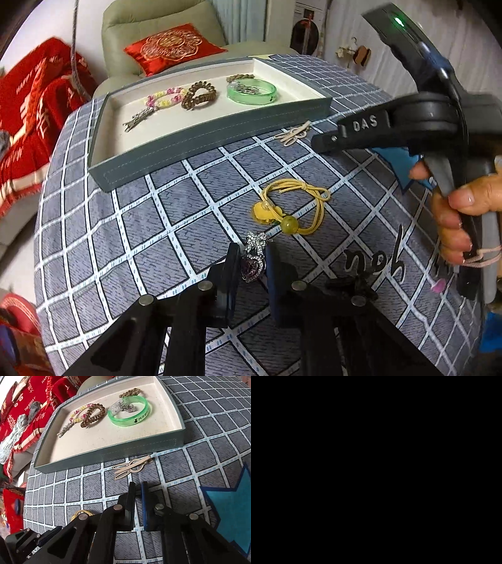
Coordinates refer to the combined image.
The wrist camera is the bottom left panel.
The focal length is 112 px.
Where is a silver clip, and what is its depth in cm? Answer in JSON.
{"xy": [64, 430], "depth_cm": 22.6}
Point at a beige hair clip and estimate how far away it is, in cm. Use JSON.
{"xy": [132, 467], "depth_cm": 14.3}
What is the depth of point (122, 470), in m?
0.15
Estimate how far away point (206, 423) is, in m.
0.15
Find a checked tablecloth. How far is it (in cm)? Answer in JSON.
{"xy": [213, 424], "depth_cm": 14.4}
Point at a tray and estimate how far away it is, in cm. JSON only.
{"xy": [107, 451], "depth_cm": 13.3}
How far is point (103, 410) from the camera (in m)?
0.20
